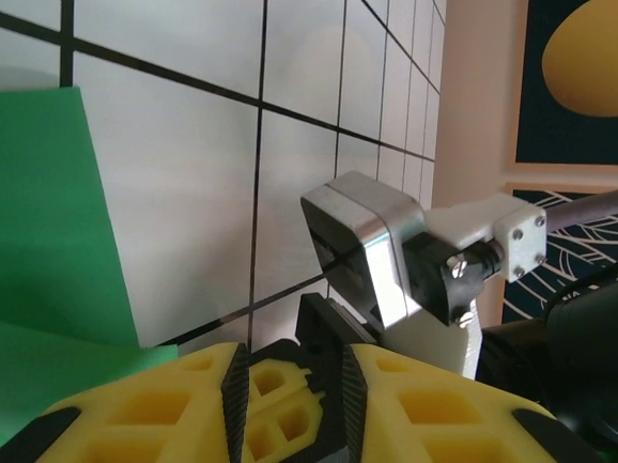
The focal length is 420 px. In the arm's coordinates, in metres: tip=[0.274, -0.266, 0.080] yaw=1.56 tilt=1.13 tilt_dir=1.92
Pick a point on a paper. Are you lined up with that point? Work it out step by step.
Paper: pixel (25, 240)
Spot straight below the gripper: (82, 309)
Gap right in the picture ~ -0.015 m
Gap up in the picture ~ 0.024 m
Picture right, in the arm's axes = (cos(yaw), sin(yaw)) = (cos(1.56), sin(1.56)) = (0.011, 1.000)
Picture up, in the arm's axes = (-sin(yaw), cos(yaw)) = (-1.000, 0.011)
Move = gap right * picture right + gap up * picture up = -0.015 * (0.011, 1.000) + 0.024 * (-1.000, 0.011) = (-0.024, -0.015) m
Target = tip + move = (0.274, -0.266) + (-0.024, -0.015) = (0.250, -0.281) m
Length of the move = sqrt((-0.024)**2 + (-0.015)**2) = 0.028 m
Lined up (within 0.02 m)? 0.028 >= 0.02, so no
